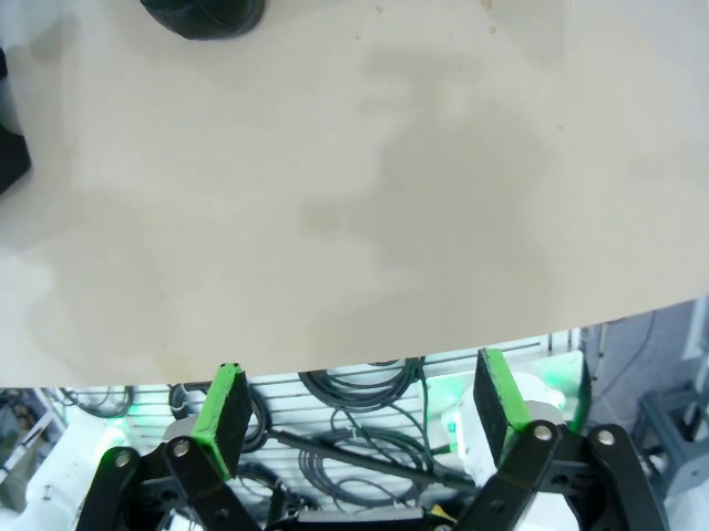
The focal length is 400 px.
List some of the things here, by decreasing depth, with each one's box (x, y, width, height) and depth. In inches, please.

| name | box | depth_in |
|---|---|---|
| gray plastic stool | [634, 384, 75, 116] | 49.9 |
| black rounded object | [59, 386, 76, 32] | 26.5 |
| black rounded object | [298, 428, 134, 80] | 26.1 |
| black rounded object | [299, 358, 121, 55] | 22.7 |

